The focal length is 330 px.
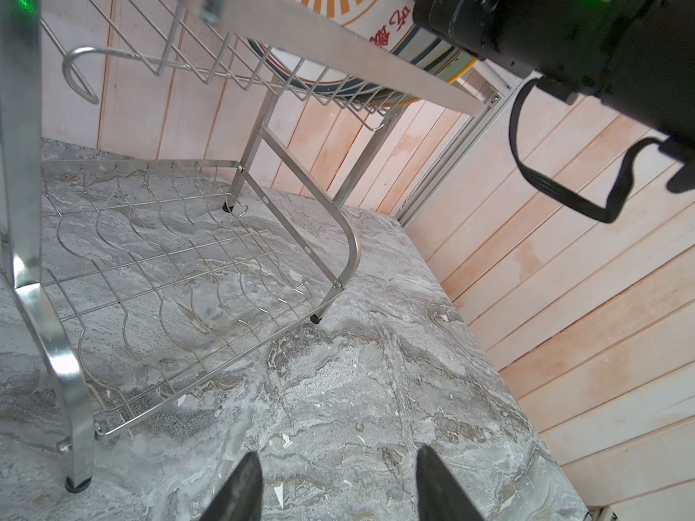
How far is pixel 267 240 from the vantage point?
53.4 centimetres

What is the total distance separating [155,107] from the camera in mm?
469

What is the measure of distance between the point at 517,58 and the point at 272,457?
1.170 ft

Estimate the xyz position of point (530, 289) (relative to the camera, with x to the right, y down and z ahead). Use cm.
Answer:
(38.4, 5.9, 69.5)

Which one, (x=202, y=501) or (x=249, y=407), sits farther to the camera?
(x=249, y=407)

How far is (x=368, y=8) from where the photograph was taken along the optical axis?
8.24 inches

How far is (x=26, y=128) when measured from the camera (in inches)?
4.77

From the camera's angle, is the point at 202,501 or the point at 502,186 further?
the point at 502,186

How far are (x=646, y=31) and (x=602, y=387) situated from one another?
26.73 inches

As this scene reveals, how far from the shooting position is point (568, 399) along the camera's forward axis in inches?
24.94

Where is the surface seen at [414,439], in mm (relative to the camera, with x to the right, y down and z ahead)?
(91, 230, 437)

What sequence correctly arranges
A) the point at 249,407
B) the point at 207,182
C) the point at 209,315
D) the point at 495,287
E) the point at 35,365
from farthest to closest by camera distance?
the point at 495,287 > the point at 207,182 > the point at 209,315 > the point at 249,407 > the point at 35,365

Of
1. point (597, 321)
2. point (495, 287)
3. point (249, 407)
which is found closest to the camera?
point (249, 407)

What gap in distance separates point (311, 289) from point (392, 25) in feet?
1.194

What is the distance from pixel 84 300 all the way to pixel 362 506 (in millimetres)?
353

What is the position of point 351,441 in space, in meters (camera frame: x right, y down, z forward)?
(0.004, 0.204, 0.384)

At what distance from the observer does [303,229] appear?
612 millimetres

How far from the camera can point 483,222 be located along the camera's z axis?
76.8 centimetres

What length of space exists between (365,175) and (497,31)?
62.0 cm

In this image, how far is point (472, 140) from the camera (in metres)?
0.781

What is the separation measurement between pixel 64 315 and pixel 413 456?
1.381 feet

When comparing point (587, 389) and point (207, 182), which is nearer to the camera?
point (207, 182)

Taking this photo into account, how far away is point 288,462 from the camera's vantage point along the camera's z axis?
1.076 ft
